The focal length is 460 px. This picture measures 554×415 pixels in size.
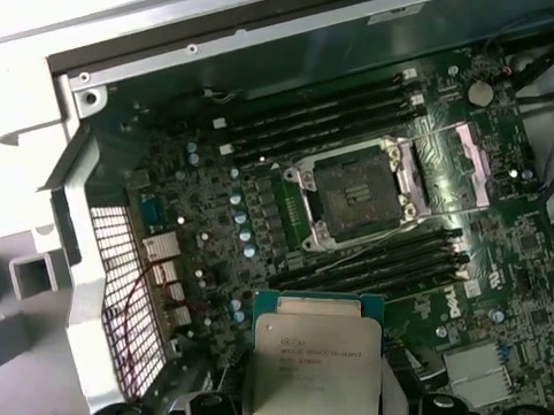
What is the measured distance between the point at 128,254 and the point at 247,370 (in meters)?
0.176

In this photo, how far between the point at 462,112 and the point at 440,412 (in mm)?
294

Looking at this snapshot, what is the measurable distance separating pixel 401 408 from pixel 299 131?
255mm

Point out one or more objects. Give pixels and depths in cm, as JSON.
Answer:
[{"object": "cpu", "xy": [309, 378], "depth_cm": 15.5}, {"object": "socket", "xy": [360, 191], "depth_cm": 35.0}]

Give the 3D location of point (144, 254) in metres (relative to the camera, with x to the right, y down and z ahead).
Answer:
(-0.093, 0.033, 0.323)

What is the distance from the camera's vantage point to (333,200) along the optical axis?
0.350 metres

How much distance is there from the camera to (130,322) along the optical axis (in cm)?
27.0

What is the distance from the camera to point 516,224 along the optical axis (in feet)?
1.160

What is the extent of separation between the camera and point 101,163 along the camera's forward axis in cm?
24.0

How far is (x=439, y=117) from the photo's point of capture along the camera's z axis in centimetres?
35.2

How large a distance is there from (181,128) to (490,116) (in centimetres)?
24.2

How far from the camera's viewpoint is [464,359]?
1.142ft

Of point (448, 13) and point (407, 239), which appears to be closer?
point (448, 13)

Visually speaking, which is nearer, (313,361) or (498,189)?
(313,361)

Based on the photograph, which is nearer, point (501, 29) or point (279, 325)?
point (279, 325)

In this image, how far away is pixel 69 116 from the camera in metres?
0.205

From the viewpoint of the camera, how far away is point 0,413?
0.371 m

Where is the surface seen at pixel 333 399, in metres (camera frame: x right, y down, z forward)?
(0.019, 0.064, 0.154)
